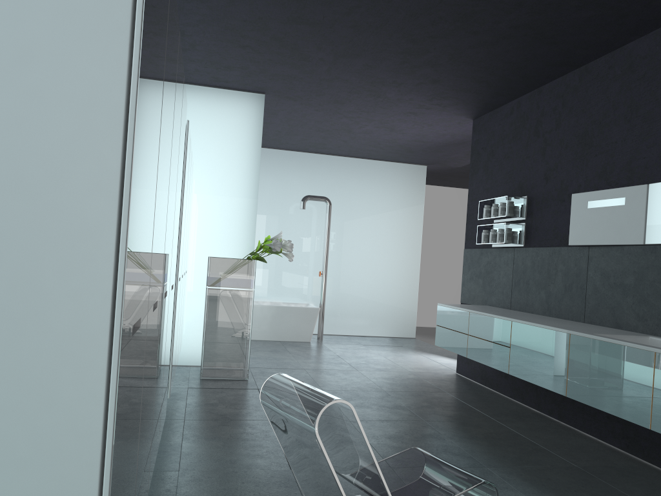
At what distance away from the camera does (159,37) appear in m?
1.77

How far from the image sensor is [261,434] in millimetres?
4949

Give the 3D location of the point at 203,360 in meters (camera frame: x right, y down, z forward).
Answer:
(-1.55, 1.21, 6.97)

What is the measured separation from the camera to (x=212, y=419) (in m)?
5.30

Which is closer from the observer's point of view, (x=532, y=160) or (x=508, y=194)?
(x=532, y=160)

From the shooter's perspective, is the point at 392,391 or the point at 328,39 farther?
the point at 392,391

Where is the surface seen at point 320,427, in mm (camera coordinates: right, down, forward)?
(-57, 954, 3265)

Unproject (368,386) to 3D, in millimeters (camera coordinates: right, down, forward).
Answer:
(474, 1582, 7188)

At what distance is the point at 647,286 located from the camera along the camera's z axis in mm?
4983

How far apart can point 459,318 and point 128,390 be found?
571 cm

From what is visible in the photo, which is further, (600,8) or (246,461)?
(600,8)

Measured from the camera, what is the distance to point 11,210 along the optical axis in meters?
1.31

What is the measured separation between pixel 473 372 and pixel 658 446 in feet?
10.9

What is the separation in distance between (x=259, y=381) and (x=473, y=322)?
268cm

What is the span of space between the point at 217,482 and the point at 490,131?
6.11 m

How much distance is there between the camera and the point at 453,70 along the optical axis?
6496mm

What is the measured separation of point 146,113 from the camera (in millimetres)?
1564

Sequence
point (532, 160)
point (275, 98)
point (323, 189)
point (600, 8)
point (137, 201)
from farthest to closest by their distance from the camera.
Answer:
point (323, 189) > point (275, 98) > point (532, 160) > point (600, 8) > point (137, 201)

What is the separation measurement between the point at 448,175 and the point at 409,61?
299 inches

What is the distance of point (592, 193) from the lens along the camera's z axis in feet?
18.5

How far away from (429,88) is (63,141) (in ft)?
21.1

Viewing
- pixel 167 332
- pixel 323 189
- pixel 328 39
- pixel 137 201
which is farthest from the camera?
pixel 323 189

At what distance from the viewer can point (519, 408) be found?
655 centimetres
